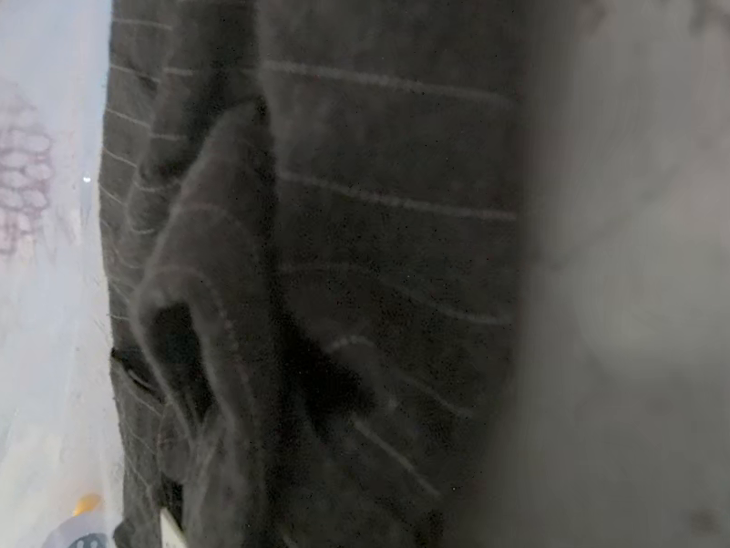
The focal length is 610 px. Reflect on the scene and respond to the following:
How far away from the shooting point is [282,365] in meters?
0.08

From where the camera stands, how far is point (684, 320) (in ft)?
0.20

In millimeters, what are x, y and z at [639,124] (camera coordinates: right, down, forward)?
(24, -13, 62)

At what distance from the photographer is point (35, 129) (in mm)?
501

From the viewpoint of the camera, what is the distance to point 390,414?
0.250ft

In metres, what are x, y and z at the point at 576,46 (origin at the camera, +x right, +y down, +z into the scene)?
(0.020, -0.021, 0.065)

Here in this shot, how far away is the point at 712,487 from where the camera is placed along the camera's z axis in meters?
0.06

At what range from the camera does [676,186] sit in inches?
2.36

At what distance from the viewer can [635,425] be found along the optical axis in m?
0.07

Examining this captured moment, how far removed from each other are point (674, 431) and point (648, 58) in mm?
32

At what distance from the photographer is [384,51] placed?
6.2cm

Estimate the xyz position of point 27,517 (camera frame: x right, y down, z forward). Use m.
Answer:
(-0.314, 0.211, 0.514)

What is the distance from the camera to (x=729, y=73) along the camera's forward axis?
0.06 metres
